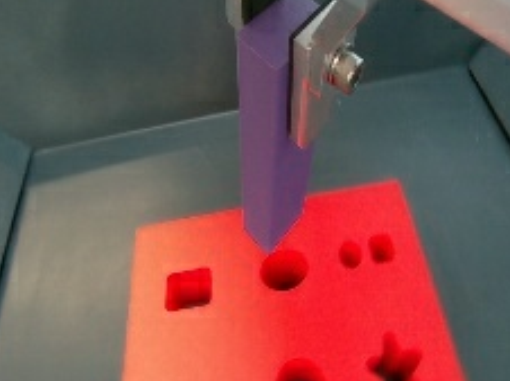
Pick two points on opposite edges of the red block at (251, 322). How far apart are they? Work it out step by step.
Physical size ≈ 23.0 cm
Endpoints: (129, 322), (445, 322)
Size in the image = 445 - 129 = 316 px
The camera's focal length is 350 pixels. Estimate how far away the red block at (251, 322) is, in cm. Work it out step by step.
Depth = focal length × physical size / size in the image = 350 × 23.0 / 316 = 25.5 cm
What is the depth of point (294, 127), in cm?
13.7
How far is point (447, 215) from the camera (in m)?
0.342
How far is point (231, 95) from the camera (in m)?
0.415
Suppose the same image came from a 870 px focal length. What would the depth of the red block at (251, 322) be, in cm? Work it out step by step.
Depth = focal length × physical size / size in the image = 870 × 23.0 / 316 = 63.3 cm
